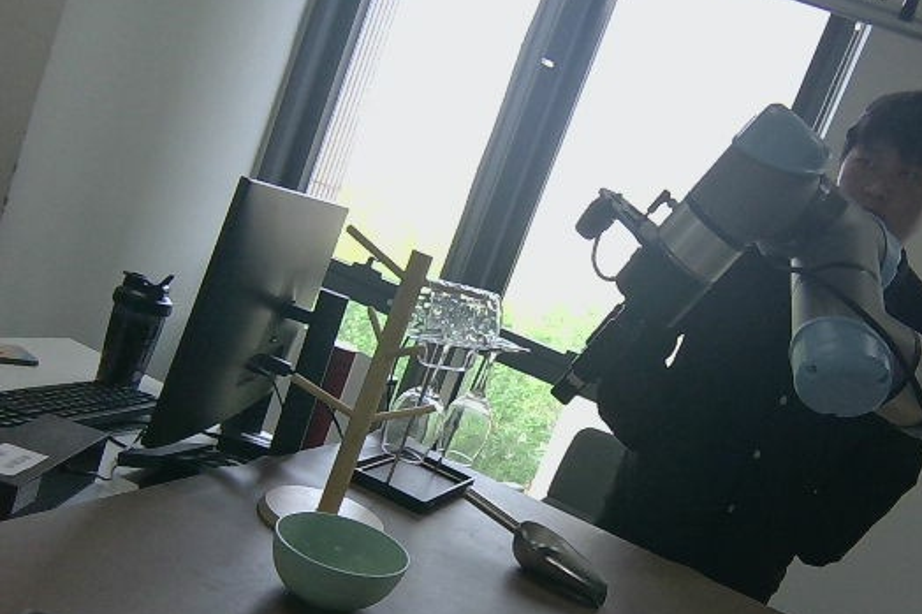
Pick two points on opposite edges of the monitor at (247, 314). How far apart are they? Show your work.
Actual span ≈ 32.2 cm
Edge pixels: (203, 432), (295, 192)
Span in the image = sqrt((295 - 203)^2 + (432 - 192)^2) = 257 px
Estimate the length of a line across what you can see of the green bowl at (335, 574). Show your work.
Actual span ≈ 11.9 cm
Edge pixels: (273, 544), (398, 582)
Span in the image = sqrt((398 - 273)^2 + (582 - 544)^2) = 131 px
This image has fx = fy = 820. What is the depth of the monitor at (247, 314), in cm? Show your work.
Distance = focal length * actual span / span in the image = 820 * 32.2 / 257 = 102.7 cm
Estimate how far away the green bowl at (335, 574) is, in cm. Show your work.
Distance = focal length * actual span / span in the image = 820 * 11.9 / 131 = 74.5 cm
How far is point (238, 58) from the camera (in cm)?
257.5
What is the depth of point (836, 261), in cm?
70.8
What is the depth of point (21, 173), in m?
1.981
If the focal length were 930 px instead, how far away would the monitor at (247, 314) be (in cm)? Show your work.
Distance = focal length * actual span / span in the image = 930 * 32.2 / 257 = 116.5 cm
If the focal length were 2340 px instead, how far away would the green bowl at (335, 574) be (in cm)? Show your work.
Distance = focal length * actual span / span in the image = 2340 * 11.9 / 131 = 212.6 cm
